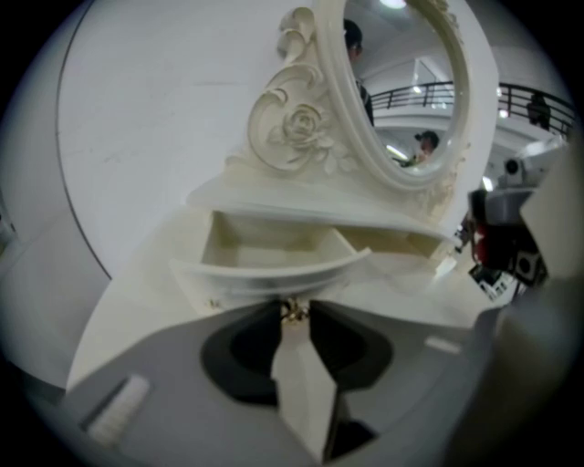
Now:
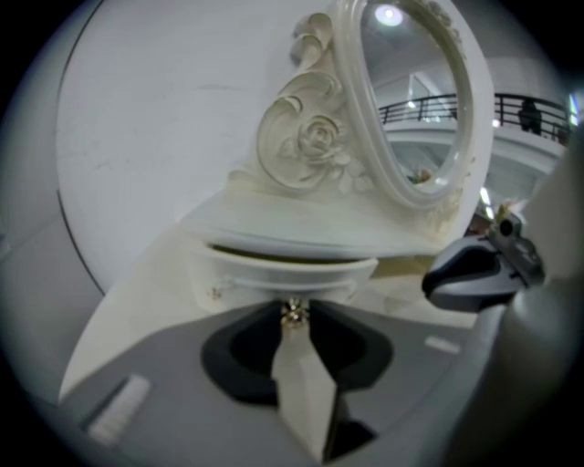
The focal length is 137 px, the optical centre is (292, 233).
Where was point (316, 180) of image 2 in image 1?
[302, 161]
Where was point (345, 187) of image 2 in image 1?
[330, 168]
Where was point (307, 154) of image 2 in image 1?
[292, 139]
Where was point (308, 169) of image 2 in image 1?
[295, 152]
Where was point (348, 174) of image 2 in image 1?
[332, 156]
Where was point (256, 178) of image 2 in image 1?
[249, 162]
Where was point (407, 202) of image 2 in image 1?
[394, 183]
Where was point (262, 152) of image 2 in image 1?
[253, 139]
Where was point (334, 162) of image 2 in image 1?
[318, 145]
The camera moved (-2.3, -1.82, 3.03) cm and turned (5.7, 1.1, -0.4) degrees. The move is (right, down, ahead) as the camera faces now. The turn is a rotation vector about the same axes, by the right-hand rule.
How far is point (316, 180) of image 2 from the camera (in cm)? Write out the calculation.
Same point in image 1: (302, 161)
Lens distortion: small
Corrected for the turn = (302, 161) rotated by (-5.7, -1.1, 0.4) degrees = (299, 178)
Shift in x = 299 - 316 = -17 px
Pixels from centre = 299 - 292 = 7 px
Depth = (focal length * move right - pixels from centre * move ahead) / shift = (137 * (-2.3) - 7 * 3.03) / (-17) = (-315.1 - 21.21) / (-17) = -336.31 / (-17) = 19.8 cm
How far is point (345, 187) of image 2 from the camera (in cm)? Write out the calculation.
Same point in image 1: (330, 168)
Lens distortion: small
Corrected for the turn = (330, 168) rotated by (-5.7, -1.1, 0.4) degrees = (326, 185)
Shift in x = 326 - 345 = -19 px
Pixels from centre = 326 - 292 = 34 px
Depth = (focal length * move right - pixels from centre * move ahead) / shift = (137 * (-2.3) - 34 * 3.03) / (-19) = (-315.1 - 103.02) / (-19) = -418.12 / (-19) = 22.0 cm
